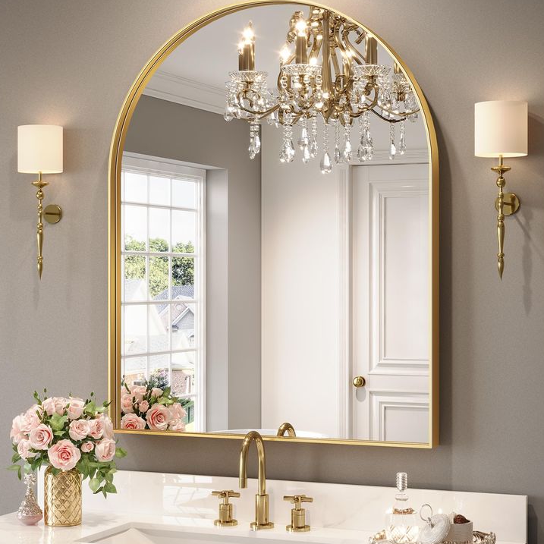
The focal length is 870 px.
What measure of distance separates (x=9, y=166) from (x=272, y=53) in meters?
0.98

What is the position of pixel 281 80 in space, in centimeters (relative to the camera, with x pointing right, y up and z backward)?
(3, 55, -249)

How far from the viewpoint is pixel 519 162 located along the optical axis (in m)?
2.32

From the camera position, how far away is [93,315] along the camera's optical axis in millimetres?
2733

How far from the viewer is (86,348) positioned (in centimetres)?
274

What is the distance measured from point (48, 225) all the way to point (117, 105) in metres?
0.45

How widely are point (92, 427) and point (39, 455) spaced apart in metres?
0.17

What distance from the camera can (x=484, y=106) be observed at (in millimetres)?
2258

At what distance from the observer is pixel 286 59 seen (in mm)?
2489

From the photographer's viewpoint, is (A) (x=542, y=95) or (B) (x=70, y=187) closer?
(A) (x=542, y=95)

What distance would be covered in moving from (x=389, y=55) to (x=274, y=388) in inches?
39.4

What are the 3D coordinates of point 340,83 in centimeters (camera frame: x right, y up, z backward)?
(19, 53, -246)

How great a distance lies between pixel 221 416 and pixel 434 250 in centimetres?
80

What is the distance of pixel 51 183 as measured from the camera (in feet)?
9.16

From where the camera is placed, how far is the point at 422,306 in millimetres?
2377

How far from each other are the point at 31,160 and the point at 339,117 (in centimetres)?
97

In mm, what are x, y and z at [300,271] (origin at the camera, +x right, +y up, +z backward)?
(80, 2, -2490)

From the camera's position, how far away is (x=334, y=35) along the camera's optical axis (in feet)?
8.11

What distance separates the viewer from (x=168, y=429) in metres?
2.64
